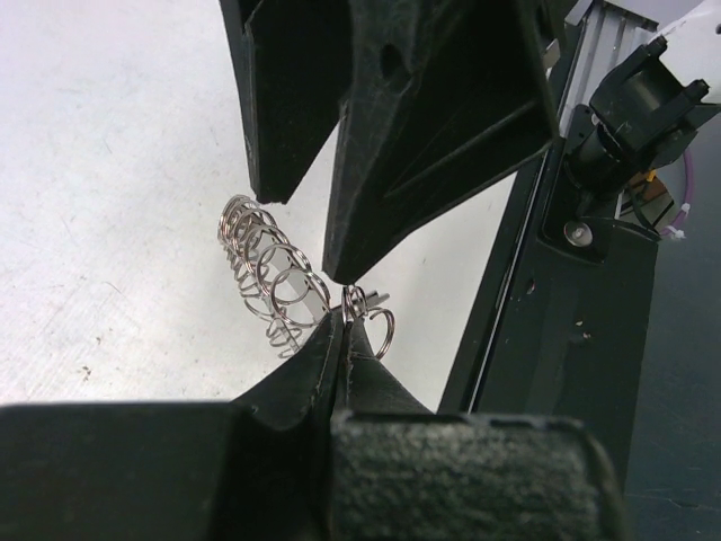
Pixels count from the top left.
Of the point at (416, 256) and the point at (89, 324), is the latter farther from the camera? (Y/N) N
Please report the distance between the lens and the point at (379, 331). Around 15.1 inches.
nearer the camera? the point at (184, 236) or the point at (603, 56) the point at (184, 236)
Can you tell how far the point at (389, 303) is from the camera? Maybe 15.5 inches.
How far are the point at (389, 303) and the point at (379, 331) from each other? Just about 1.1 inches.
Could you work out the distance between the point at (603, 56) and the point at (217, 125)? It's about 19.5 inches.
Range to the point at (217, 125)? That's 17.6 inches.
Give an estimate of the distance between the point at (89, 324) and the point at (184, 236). Straight line: 4.1 inches.
